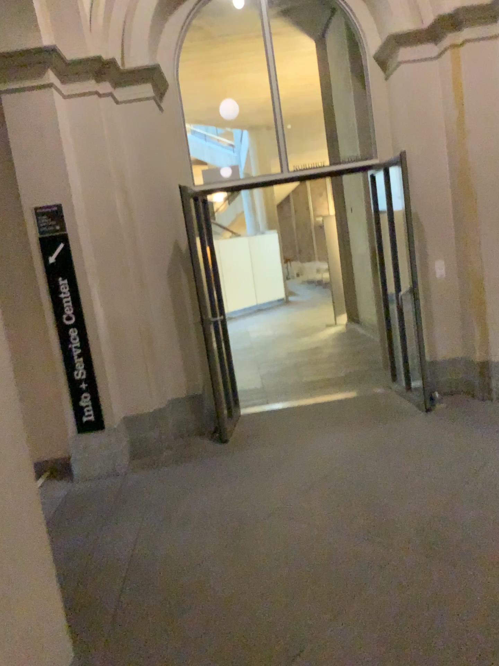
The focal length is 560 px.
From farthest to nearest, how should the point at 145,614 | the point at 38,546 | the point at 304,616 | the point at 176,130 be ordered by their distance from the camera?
the point at 176,130 > the point at 145,614 > the point at 304,616 > the point at 38,546

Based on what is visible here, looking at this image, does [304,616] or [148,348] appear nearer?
[304,616]

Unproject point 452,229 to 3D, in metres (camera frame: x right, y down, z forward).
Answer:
(1.74, -0.82, 4.75)

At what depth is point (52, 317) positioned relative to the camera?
4.36 meters

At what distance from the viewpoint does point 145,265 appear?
463 centimetres

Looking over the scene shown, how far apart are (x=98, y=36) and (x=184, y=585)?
3927 millimetres

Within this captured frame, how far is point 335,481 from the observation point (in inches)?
145

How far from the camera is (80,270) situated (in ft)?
13.5

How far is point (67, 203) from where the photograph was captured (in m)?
4.03

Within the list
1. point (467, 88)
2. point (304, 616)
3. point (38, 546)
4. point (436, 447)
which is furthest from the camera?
point (467, 88)

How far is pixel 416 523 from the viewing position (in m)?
3.04

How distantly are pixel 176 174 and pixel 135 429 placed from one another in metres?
2.24

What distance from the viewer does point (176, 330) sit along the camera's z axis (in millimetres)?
4836

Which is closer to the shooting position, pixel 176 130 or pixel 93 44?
pixel 93 44

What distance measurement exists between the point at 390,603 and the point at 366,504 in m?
0.93

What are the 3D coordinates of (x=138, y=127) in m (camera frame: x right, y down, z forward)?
(-0.91, -1.63, 4.58)

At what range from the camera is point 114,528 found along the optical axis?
11.3 feet

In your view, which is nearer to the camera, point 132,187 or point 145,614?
point 145,614

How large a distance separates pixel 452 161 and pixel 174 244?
8.10 feet

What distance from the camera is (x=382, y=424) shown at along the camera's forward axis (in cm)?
470

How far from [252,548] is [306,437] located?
1705 mm

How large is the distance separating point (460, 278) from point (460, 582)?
2879 millimetres

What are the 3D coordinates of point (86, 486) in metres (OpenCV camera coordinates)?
(-1.23, 1.22, 4.22)
